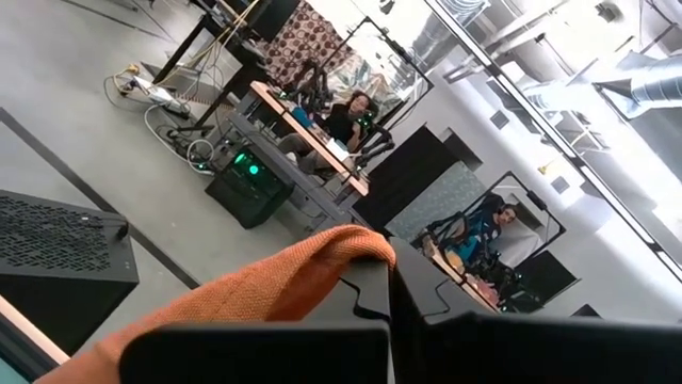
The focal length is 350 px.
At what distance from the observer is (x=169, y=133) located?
278.0cm

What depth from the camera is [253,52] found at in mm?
2662

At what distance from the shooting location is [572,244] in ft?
11.239

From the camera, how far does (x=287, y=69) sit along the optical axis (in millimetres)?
2943

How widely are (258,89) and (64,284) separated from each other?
205.1 centimetres

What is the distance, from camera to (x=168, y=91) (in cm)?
306.2

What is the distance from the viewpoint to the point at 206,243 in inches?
85.13

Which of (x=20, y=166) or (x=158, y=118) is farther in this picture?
(x=158, y=118)

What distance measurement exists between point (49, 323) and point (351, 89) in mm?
2742

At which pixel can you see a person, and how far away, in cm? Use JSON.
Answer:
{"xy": [343, 115], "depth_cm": 309.5}

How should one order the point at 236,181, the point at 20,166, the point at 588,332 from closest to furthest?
the point at 588,332
the point at 20,166
the point at 236,181

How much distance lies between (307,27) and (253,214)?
5.390ft

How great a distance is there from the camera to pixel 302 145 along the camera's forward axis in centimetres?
282.4

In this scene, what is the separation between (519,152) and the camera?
348.5 cm

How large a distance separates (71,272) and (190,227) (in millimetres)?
1449

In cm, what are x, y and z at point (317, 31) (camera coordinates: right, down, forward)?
(-26.7, -137.6, 294.3)

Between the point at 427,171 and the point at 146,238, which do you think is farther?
the point at 427,171

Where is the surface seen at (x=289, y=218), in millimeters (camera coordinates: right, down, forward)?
(-541, 232, 3185)
